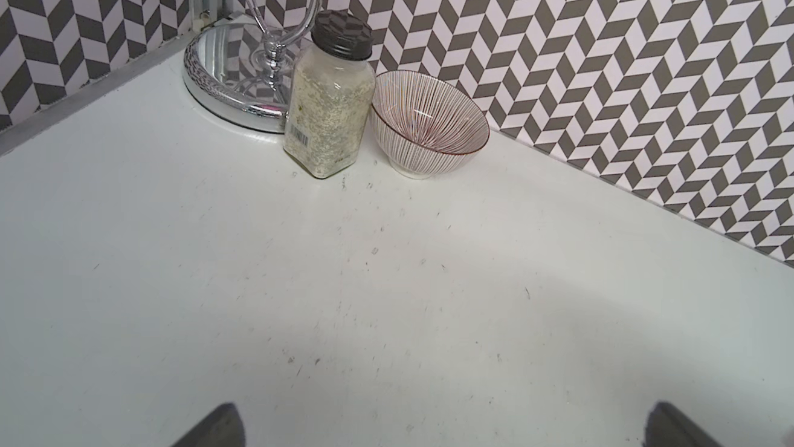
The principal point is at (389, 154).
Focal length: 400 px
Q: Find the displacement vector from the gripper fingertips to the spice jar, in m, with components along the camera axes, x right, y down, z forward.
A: (-0.071, -0.124, 0.192)
